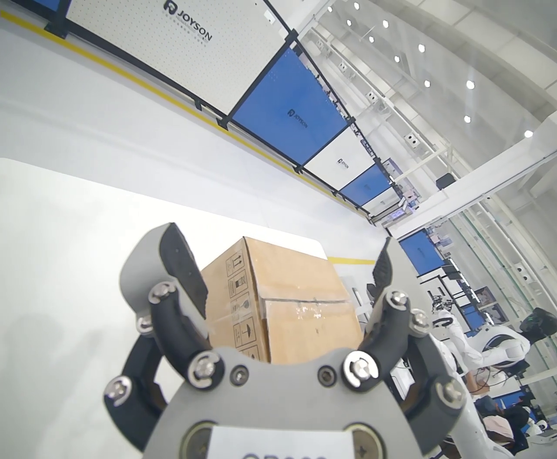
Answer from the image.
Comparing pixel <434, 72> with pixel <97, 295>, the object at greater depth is pixel <434, 72>.
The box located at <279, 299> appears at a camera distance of 0.3 m.
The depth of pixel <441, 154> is 6.6 m.
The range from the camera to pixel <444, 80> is 6.3 m.
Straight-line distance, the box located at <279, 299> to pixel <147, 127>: 1.8 m.
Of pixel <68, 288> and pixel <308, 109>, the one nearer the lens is pixel <68, 288>.
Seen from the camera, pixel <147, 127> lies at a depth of 1.5 m.
